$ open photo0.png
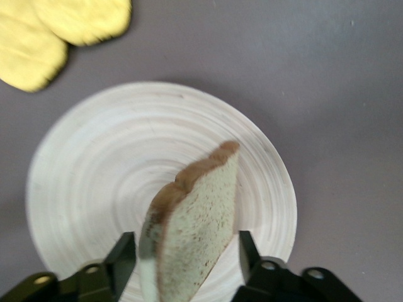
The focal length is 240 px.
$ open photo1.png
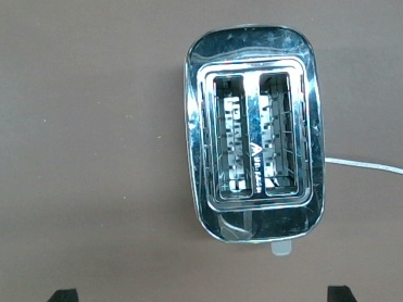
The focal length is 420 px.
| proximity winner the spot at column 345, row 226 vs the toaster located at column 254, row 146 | The toaster located at column 254, row 146 |
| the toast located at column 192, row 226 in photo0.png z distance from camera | 0.158 m |
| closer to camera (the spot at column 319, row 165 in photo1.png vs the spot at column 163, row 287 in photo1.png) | The spot at column 319, row 165 in photo1.png |
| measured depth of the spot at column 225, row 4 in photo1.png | 0.646 m |
